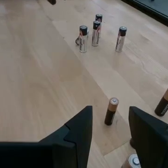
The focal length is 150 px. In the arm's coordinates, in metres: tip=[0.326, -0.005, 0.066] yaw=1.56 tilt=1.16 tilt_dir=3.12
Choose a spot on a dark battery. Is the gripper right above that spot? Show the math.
Dark battery: at (110, 111)
Where the gripper would land: (105, 153)
Offset right in the image ≈ 0.005 m
Offset up in the image ≈ 0.034 m
Image right, in the arm's axes = (cos(yaw), sin(yaw)) = (cos(1.56), sin(1.56)) = (0.011, 1.000)
Image up, in the arm's axes = (-sin(yaw), cos(yaw)) = (-1.000, 0.011)
Move = offset right × image right + offset up × image up = 0.005 × (0.011, 1.000) + 0.034 × (-1.000, 0.011) = (-0.034, 0.005) m
Target = tip + move = (0.326, -0.005) + (-0.034, 0.005) = (0.292, 0.000) m
Distance to move = √((-0.034)² + 0.005²) = 0.034 m
Lined up (within 0.02 m)? 0.034 ≥ 0.02, so no
